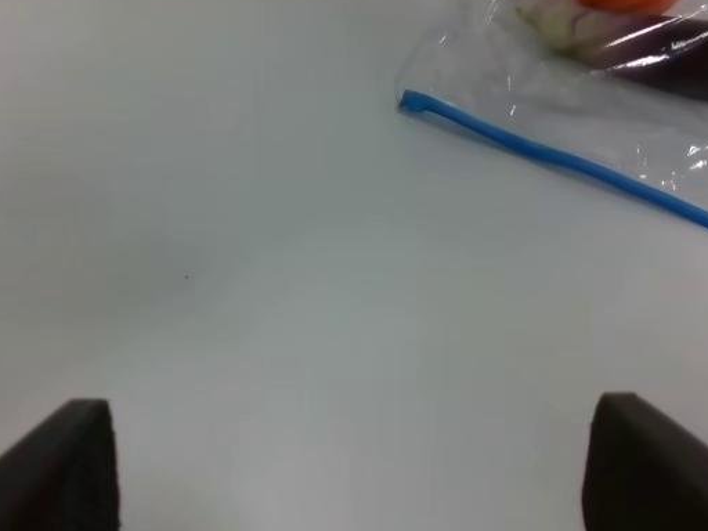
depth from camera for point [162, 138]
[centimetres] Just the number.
44.5
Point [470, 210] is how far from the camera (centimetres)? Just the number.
44.6
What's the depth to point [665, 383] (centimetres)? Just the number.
42.0
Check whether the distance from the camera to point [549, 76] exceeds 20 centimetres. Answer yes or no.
yes
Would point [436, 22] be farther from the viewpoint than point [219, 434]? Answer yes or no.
yes
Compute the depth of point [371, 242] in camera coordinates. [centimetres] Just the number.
43.4
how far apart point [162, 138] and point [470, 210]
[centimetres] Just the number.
16.9
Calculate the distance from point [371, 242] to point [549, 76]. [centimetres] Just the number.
14.7
